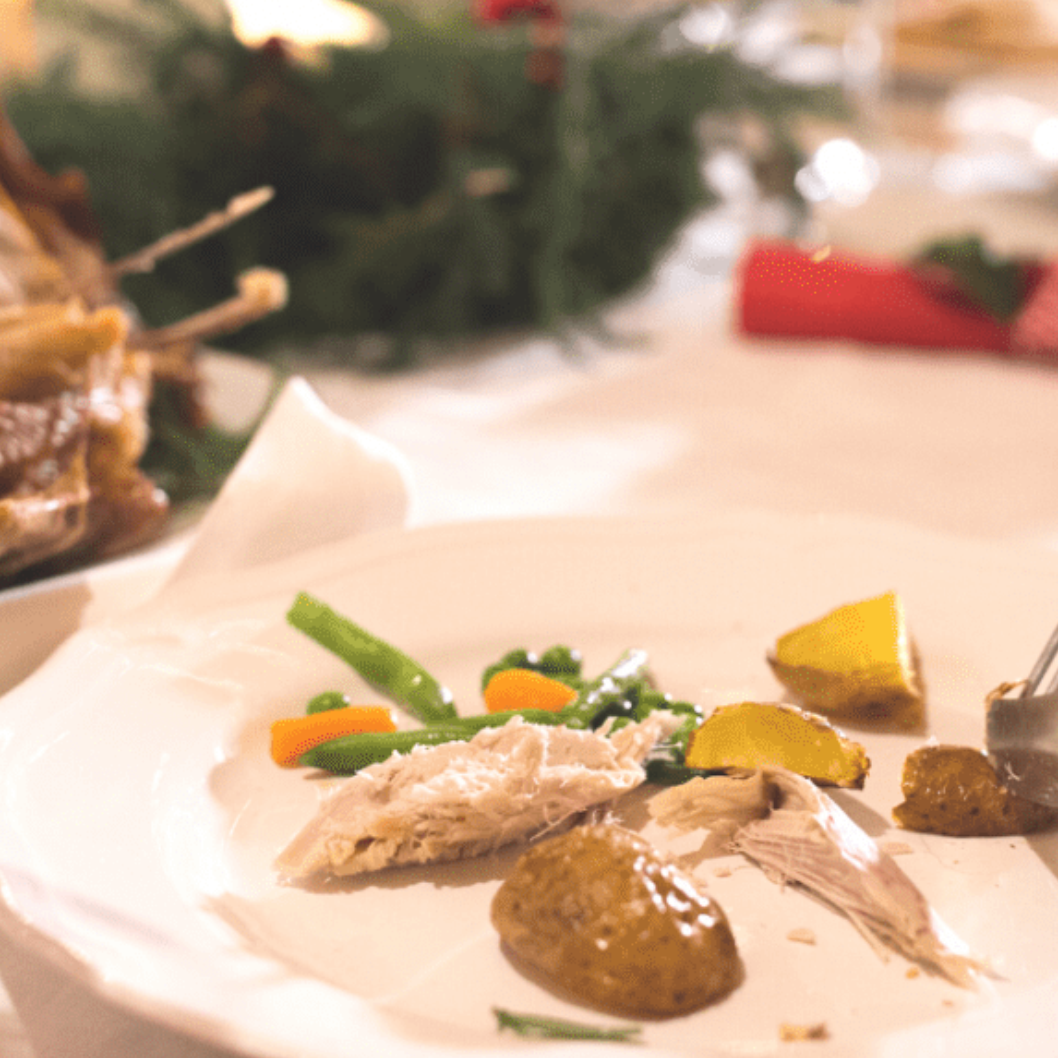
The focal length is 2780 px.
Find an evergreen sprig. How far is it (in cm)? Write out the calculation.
Position in the image: (405, 161)
Opposite edges: (41, 161), (796, 156)
Size in the image = √((796 - 41)² + (161 - 156)²) = 755 px
Physical size ≈ 25.0 cm
Depth = focal length · physical size / size in the image = 2780 · 25.0 / 755 = 92.1 cm
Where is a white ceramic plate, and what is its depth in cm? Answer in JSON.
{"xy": [423, 970], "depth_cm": 50.0}
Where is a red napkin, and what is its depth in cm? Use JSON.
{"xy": [955, 322], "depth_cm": 92.5}
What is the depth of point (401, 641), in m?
0.627
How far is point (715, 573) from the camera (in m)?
0.654
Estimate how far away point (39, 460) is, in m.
0.624
